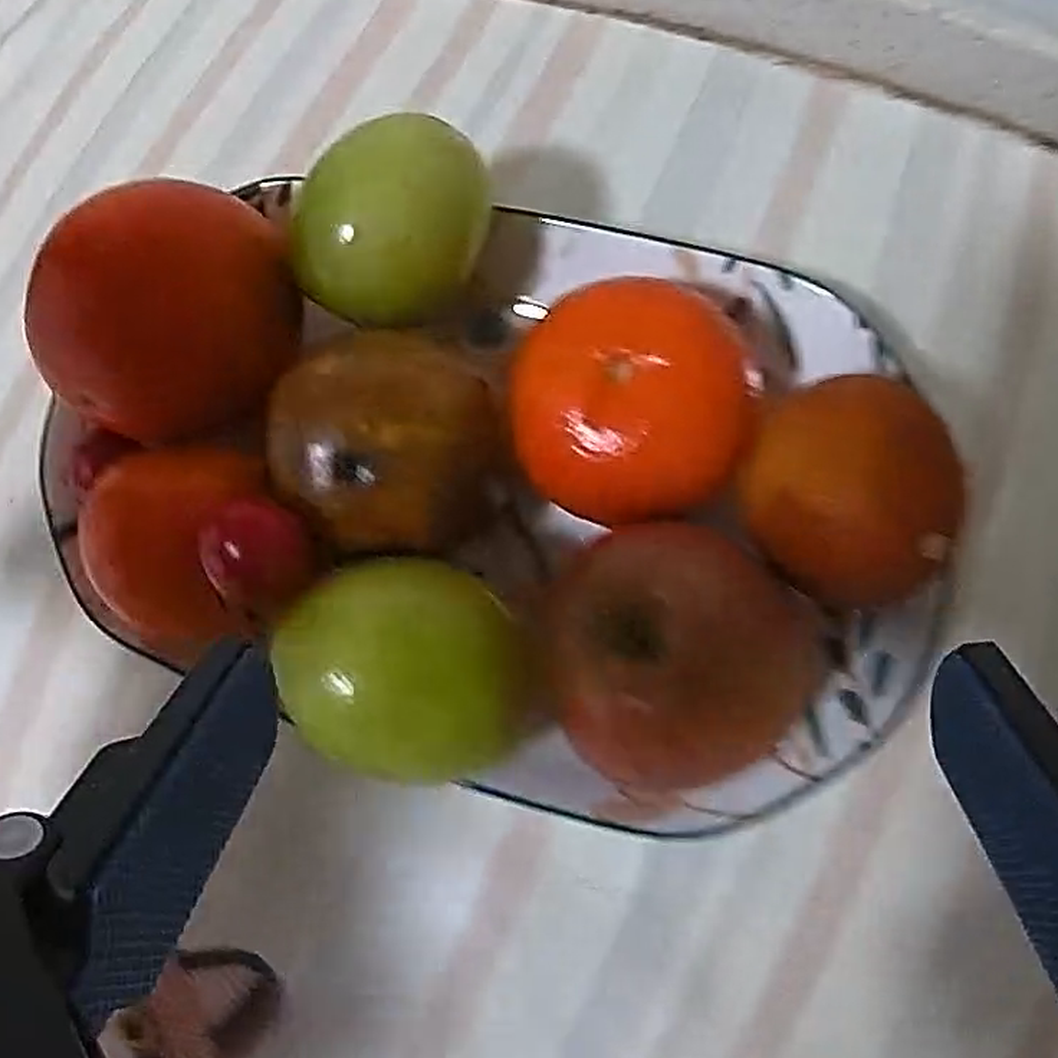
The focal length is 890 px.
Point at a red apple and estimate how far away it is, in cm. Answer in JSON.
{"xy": [673, 654], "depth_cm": 17.4}
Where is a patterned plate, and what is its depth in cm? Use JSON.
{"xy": [838, 331], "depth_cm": 24.1}
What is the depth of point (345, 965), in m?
0.215
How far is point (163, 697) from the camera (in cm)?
24.6
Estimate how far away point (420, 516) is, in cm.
20.1
